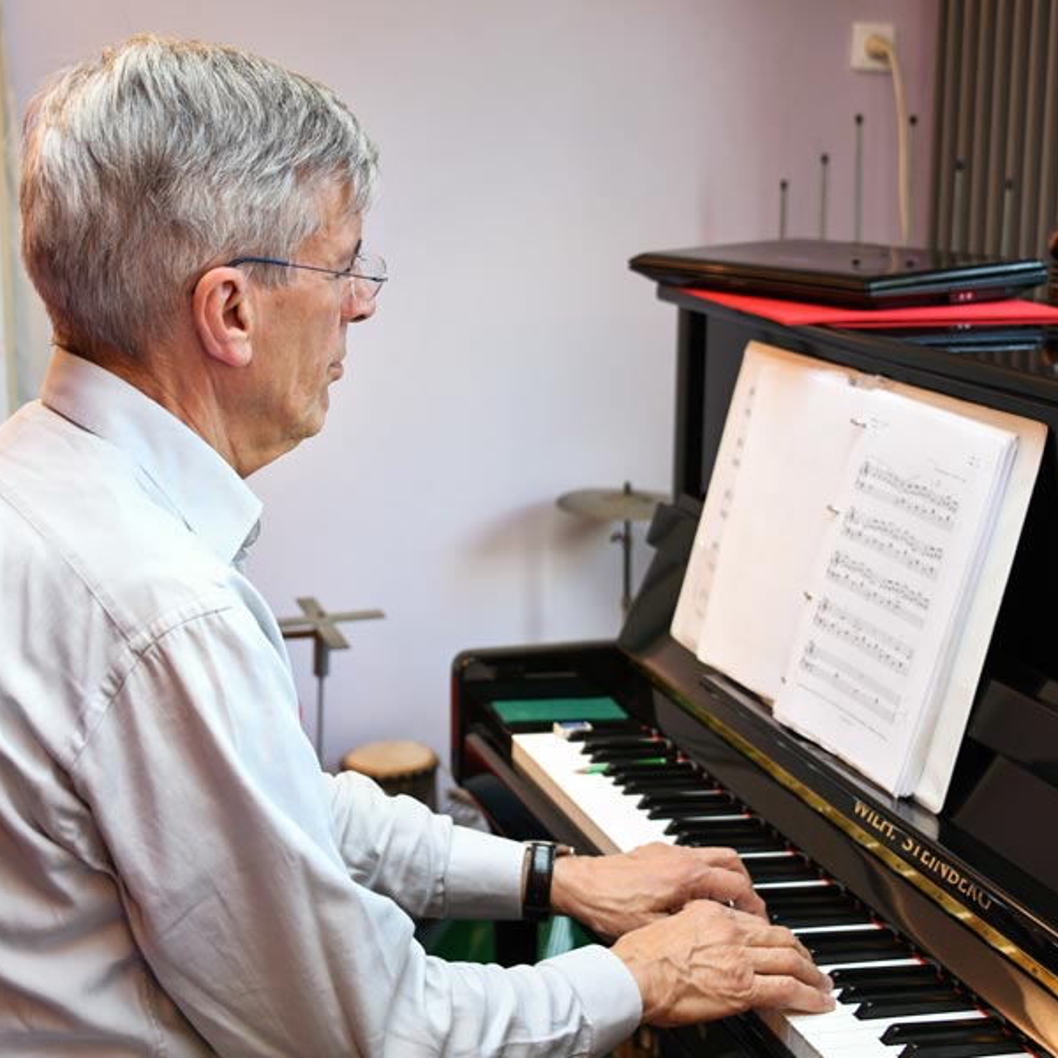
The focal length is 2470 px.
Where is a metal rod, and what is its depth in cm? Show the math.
Pixel: (857, 177)
Opposite edges: (857, 240), (859, 115)
Size in the image = √((859 − 857)² + (240 − 115)²) = 125 px
Actual size ≈ 16.2 cm
Depth = focal length × actual size / size in the image = 2470 × 16.2 / 125 = 320.1 cm
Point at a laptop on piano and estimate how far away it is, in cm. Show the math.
Pixel: (843, 274)
Opposite edges: (628, 263), (1044, 281)
Size in the image = √((1044 − 628)² + (281 − 263)²) = 416 px
Actual size ≈ 34.4 cm
Depth = focal length × actual size / size in the image = 2470 × 34.4 / 416 = 204.2 cm
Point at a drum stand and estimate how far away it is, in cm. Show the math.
Pixel: (323, 646)
Opposite edges: (318, 600), (320, 762)
Size in the image = √((320 − 318)² + (762 − 600)²) = 162 px
Actual size ≈ 18.8 cm
Depth = focal length × actual size / size in the image = 2470 × 18.8 / 162 = 286.6 cm
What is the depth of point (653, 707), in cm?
216.1
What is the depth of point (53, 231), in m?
1.55
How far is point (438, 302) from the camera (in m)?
3.04
